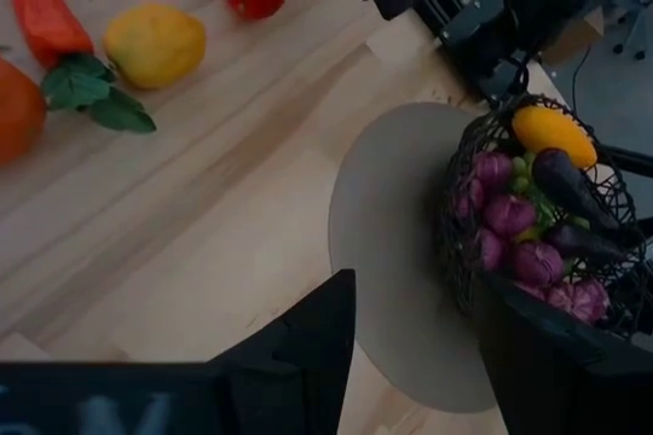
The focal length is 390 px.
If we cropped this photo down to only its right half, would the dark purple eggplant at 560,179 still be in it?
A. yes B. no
A

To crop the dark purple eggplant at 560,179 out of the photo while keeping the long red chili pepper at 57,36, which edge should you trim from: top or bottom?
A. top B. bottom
B

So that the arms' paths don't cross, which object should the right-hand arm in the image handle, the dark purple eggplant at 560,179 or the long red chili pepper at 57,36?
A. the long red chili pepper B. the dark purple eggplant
B

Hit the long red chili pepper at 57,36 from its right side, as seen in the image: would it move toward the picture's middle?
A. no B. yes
A

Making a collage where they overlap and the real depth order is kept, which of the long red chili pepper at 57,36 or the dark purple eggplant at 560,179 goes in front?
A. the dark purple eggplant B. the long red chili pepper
B

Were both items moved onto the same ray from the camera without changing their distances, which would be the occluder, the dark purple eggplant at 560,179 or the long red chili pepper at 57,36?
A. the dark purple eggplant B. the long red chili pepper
B

